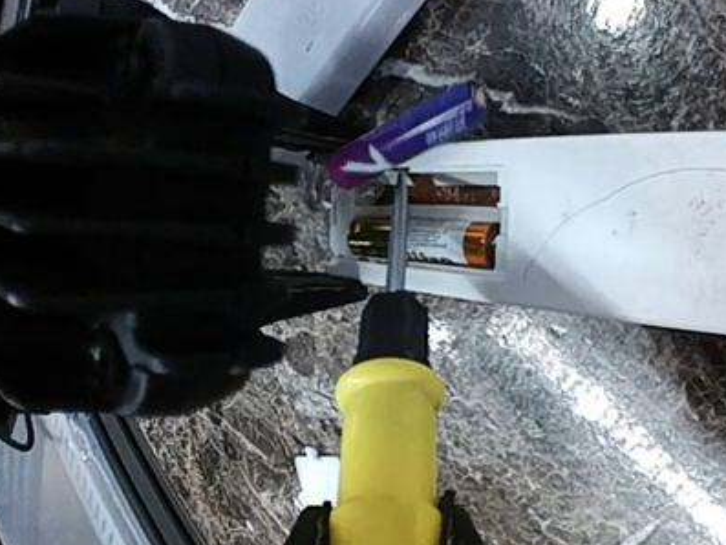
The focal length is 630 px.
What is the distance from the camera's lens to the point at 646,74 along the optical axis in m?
0.123

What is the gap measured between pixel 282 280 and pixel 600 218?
76 millimetres

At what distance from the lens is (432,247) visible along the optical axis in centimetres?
14.5

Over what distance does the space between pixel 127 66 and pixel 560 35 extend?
0.118 m

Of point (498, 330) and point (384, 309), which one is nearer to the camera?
point (384, 309)

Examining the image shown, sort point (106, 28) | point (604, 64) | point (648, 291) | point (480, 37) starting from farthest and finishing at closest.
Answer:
1. point (480, 37)
2. point (604, 64)
3. point (648, 291)
4. point (106, 28)

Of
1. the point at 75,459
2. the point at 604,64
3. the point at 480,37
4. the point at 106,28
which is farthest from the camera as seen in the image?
the point at 75,459

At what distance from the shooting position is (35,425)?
0.446 metres

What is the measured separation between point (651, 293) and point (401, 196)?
0.060 meters

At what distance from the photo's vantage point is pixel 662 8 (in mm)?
118

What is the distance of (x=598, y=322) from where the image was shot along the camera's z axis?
0.137 meters

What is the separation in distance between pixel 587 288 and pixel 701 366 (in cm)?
3.4

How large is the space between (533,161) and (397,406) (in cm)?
5.8

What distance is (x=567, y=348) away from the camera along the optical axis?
5.62 inches

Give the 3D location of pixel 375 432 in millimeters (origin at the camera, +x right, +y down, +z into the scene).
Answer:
(2, 25, 95)

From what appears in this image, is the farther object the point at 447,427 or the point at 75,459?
the point at 75,459

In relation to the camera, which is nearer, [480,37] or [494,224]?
[494,224]

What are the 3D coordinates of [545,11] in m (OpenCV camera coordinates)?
(0.045, -0.063, 0.139)

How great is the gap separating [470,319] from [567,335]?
28 millimetres

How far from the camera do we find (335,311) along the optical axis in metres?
0.197

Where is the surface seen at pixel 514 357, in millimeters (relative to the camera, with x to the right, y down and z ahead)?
(38, 22, 154)

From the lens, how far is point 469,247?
0.446ft

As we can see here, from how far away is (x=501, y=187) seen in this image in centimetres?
12.9
